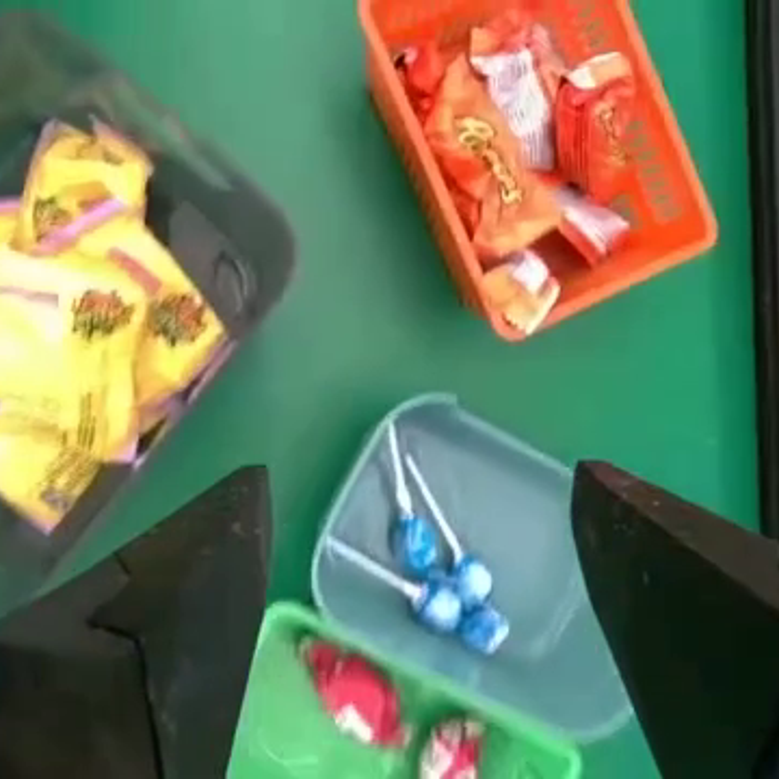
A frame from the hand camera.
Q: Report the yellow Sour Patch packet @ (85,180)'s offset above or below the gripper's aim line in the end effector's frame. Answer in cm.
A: 3.4 cm up
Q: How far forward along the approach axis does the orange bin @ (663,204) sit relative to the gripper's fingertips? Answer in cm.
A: 23.5 cm
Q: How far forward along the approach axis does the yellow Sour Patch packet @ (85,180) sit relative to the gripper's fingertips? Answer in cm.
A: 19.2 cm
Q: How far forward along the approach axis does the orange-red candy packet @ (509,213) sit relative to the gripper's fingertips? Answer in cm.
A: 21.2 cm
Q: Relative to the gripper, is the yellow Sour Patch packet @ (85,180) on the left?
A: Yes
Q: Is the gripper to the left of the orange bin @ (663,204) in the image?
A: Yes
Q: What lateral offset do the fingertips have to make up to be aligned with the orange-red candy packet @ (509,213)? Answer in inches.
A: 2.2 in to the right
